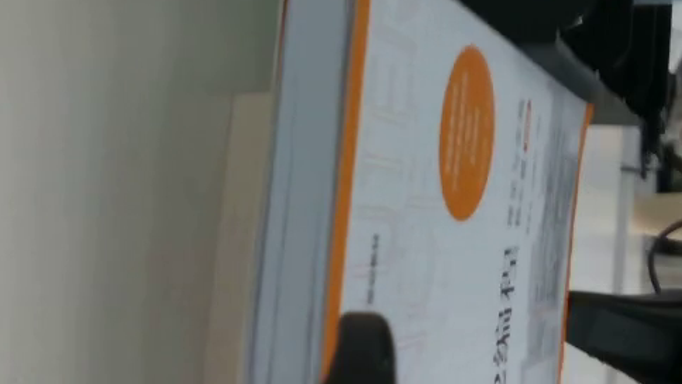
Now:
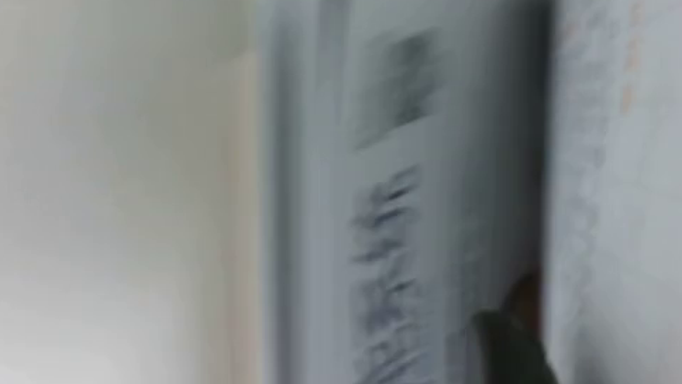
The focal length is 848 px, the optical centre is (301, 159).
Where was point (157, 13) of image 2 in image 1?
[198, 54]
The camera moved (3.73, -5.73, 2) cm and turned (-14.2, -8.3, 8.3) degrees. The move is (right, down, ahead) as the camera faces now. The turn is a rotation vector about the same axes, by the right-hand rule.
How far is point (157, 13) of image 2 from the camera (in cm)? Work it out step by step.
Same point in image 1: (198, 54)
Lens distortion: small
Without the rotation = (198, 54) rotated by (14.2, 8.3, -8.3) degrees = (288, -160)
Parallax in y = -160 - 13 = -173 px
Pixels from centre = -160 - 159 = -319 px
Depth = (focal length * move down - pixels from centre * move ahead) / parallax = (848 * (-5.73) - (-319) * 2) / (-173) = (-4859.04 - (-638)) / (-173) = -4221.04 / (-173) = 24.4 cm
